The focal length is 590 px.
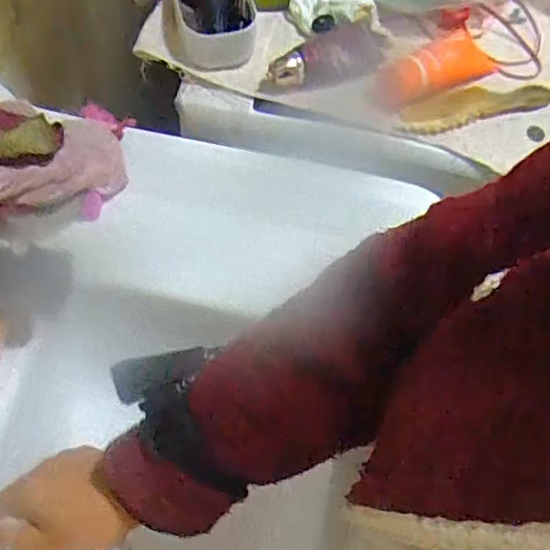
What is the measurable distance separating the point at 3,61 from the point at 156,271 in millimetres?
270

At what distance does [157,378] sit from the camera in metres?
0.412

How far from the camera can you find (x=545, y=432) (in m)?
0.226

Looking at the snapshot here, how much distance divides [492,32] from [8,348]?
2.001 feet

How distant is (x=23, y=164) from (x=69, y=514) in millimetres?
313

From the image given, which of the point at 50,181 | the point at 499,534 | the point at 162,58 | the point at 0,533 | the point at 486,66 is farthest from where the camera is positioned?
the point at 486,66

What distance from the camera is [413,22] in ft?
2.194

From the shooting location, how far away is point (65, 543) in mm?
384

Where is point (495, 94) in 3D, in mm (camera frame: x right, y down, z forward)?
(228, -185, 652)

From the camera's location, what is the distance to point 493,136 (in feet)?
2.096

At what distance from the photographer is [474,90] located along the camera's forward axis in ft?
2.100

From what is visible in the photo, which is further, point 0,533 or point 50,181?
point 50,181

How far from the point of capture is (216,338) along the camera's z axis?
56.0cm

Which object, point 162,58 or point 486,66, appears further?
point 486,66

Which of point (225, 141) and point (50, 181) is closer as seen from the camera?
point (50, 181)

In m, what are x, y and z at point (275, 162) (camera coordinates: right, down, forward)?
(0.000, -0.109, 0.594)

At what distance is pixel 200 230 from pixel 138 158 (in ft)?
0.300

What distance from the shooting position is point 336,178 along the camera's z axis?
23.46 inches

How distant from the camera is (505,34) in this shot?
0.709 m

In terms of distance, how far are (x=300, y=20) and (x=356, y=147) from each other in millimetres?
157

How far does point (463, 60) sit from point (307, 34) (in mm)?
161

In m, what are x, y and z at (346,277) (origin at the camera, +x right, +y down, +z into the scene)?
(0.039, 0.002, 0.337)

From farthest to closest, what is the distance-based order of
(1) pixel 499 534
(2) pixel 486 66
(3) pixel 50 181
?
(2) pixel 486 66 > (3) pixel 50 181 > (1) pixel 499 534
